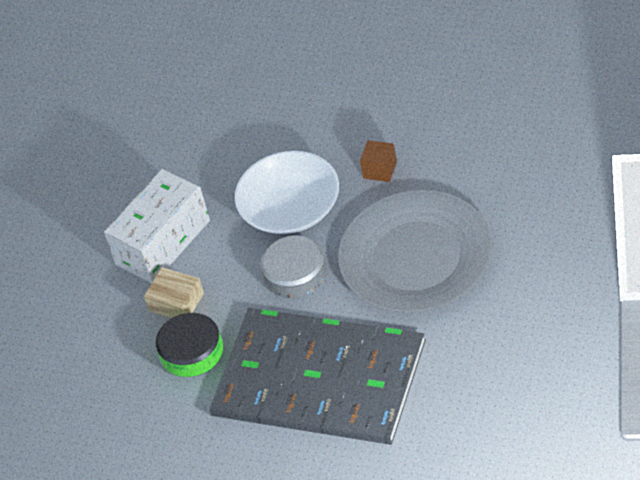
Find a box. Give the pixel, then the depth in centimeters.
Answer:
(157, 225), 324.9 centimeters

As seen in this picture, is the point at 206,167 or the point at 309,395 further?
the point at 206,167

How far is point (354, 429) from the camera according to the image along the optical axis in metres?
3.06

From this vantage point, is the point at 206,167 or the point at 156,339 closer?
the point at 156,339

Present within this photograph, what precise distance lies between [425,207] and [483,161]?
0.375 ft

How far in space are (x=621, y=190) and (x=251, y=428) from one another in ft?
1.83

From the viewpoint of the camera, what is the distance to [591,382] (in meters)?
3.07

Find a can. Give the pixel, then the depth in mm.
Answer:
(293,266), 3218 mm

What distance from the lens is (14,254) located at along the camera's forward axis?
3.35 m

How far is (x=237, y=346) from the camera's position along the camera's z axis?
3.17 metres

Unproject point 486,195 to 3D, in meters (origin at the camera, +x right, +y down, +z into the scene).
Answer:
(0.225, -0.060, 3.288)

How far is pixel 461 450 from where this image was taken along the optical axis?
3.04m

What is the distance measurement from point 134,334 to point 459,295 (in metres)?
0.43

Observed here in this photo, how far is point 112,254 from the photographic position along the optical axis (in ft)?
10.81

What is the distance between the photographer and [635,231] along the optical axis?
3.09 m

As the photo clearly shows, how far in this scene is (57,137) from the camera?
11.413 ft

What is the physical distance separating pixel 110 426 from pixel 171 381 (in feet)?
0.33

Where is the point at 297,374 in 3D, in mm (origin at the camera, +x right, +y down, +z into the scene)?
(-29, 173, 3131)
